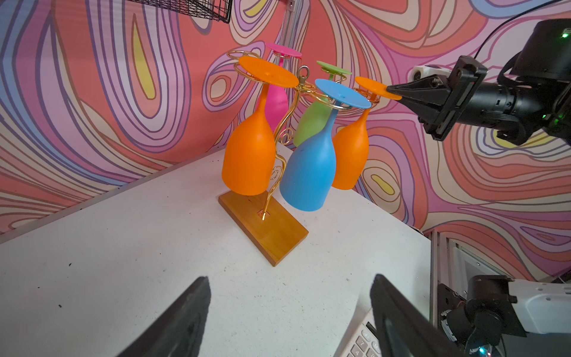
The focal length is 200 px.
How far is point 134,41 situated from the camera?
390mm

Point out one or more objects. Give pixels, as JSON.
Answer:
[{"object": "pink glass", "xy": [277, 102]}, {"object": "blue glass", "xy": [308, 172]}]

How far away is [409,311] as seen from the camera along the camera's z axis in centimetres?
7.1

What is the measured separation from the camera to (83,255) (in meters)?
0.354

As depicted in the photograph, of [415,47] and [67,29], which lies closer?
[67,29]

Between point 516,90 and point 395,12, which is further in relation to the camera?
point 395,12

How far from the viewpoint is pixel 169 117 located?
1.702 ft

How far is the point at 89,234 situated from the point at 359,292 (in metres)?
0.557

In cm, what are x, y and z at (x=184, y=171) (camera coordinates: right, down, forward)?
(-29.2, -1.1, 56.4)

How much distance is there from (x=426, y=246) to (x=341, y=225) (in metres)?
0.273

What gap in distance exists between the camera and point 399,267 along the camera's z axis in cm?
52.0

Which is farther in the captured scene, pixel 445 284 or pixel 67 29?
pixel 445 284

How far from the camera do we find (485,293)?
35.4cm

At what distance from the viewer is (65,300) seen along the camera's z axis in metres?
0.306

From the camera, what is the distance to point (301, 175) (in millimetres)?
296

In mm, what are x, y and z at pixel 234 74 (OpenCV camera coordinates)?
(-166, -295, 625)

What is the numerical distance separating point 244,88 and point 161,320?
711 mm

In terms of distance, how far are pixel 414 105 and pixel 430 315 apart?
1.439 ft
